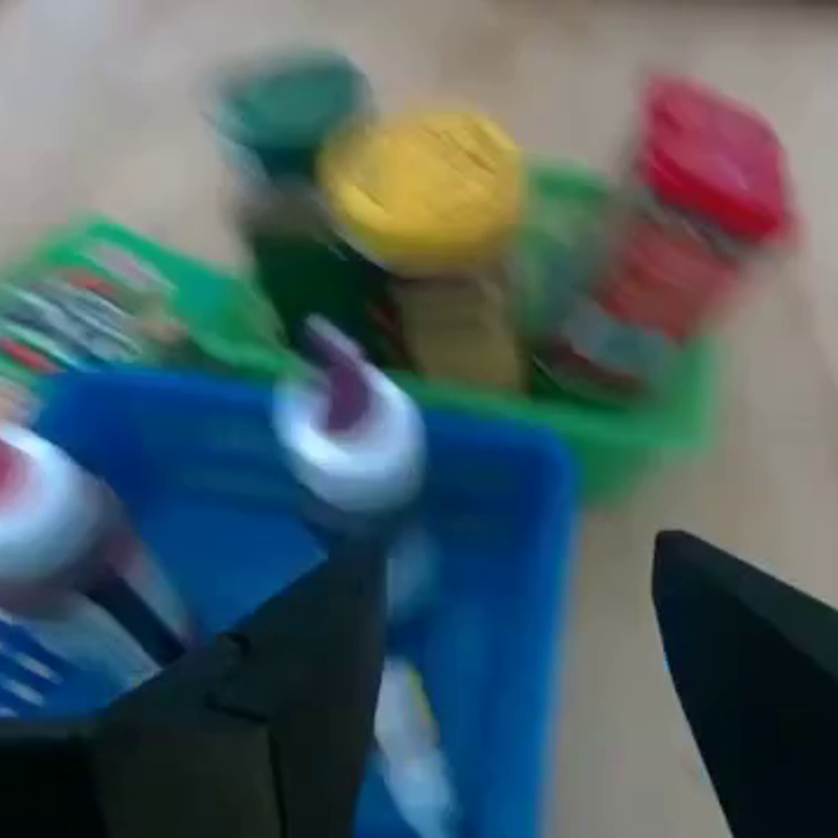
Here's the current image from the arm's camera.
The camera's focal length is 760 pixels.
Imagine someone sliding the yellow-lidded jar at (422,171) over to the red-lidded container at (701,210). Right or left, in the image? Right
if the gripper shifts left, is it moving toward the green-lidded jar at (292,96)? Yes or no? Yes
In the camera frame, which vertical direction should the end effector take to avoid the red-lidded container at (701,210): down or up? Down
